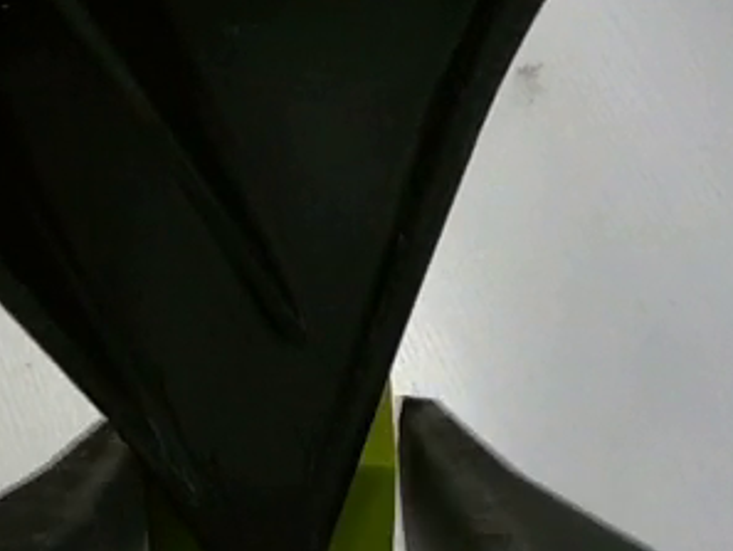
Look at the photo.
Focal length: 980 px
Along the viewing direction, how far away is point column 257, row 371?
10.8 cm
What's the distance from my viewpoint to point column 657, row 445?
39.0 cm
Let me know the depth of point column 484, row 463.
11.3 cm
In this picture, how far from the camera is point column 359, row 265?
10.3 cm
Looking at this photo, what's the depth of point column 141, row 337?
10.4 cm
How far away from the viewer does point column 489, row 23 sit?
9.1 cm
How far into the scene is point column 475, row 544, counting from the camera?
8.9 cm
Now find how far point column 257, row 371 is from point column 484, row 463.
2.8 cm
